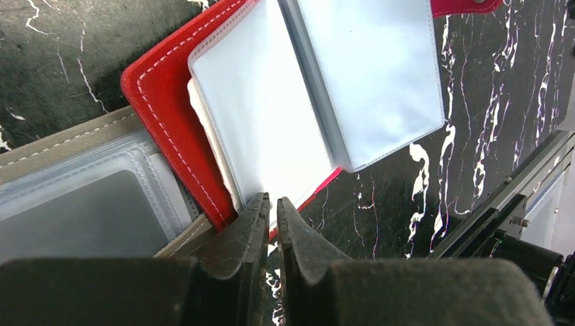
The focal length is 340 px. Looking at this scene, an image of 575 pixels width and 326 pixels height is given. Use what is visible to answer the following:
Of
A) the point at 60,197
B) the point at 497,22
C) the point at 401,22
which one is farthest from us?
the point at 497,22

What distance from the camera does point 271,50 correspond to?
0.126 metres

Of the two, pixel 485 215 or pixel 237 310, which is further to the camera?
pixel 485 215

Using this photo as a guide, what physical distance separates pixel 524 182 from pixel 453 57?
0.279 metres

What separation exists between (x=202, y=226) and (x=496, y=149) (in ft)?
1.080

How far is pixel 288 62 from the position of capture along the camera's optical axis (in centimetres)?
13.3

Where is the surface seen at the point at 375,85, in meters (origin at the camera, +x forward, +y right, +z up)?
(0.151, 0.039, 0.035)

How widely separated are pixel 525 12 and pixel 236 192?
331 mm

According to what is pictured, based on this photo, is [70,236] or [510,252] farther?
[510,252]

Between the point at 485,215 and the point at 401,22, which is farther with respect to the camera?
the point at 485,215

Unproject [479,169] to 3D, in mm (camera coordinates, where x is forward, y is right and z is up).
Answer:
(322, 182, -6)

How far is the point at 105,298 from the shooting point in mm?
31

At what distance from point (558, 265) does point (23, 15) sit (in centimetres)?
43.9

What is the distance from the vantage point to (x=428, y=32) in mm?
150

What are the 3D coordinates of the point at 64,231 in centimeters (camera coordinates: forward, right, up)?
(9.0, -6.2, -1.9)

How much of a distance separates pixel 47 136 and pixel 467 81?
27.7 centimetres

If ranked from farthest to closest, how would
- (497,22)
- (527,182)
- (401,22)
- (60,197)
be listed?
(527,182), (497,22), (401,22), (60,197)

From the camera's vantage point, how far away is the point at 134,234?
10.1 cm

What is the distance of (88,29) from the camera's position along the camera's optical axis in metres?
0.098

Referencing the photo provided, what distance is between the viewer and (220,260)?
7.7cm

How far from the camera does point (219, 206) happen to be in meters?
0.116

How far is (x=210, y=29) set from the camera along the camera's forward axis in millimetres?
104

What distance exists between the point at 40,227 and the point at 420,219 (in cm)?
25.1
